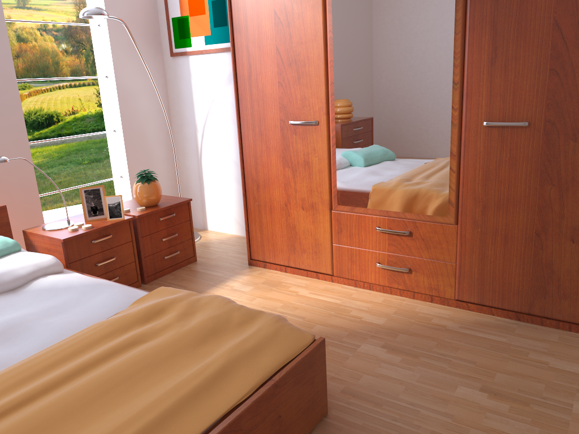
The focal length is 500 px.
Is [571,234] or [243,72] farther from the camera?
[243,72]

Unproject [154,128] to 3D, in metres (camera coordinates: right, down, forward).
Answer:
(-1.02, -0.67, 3.79)

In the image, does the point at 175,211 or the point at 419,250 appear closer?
the point at 419,250

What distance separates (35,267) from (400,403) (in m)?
1.69

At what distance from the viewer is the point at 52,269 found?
91.9 inches

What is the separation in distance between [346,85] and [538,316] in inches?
55.7

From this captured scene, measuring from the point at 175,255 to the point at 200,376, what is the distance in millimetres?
1794

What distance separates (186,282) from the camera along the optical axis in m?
2.98

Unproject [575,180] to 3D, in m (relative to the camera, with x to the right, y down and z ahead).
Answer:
(1.17, -0.15, 2.05)

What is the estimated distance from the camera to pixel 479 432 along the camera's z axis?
1.64 m

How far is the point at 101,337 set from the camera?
167cm

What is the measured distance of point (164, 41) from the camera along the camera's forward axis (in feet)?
12.3

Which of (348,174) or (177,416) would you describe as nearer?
(177,416)

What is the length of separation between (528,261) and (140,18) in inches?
118

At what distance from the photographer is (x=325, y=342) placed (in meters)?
2.23

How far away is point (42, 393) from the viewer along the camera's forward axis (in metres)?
1.40

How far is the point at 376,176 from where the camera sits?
2536 mm

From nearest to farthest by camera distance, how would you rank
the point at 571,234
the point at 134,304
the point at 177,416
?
the point at 177,416 → the point at 134,304 → the point at 571,234

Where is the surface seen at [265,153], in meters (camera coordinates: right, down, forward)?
(-0.14, -0.36, 2.90)

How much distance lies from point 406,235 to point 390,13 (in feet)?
3.47

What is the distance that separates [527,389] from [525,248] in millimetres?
648

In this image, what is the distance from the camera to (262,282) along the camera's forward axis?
2.91 m

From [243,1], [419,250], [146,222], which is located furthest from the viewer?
[146,222]
